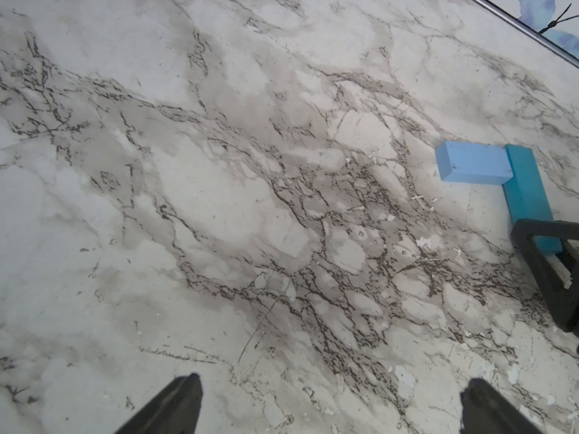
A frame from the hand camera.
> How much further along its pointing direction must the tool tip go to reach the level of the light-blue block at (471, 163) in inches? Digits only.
7
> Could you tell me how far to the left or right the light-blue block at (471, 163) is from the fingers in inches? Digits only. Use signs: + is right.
+5
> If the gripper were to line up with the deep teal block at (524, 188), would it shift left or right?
right
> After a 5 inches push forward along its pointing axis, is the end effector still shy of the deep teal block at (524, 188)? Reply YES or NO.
YES
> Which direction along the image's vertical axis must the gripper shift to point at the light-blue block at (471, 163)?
up
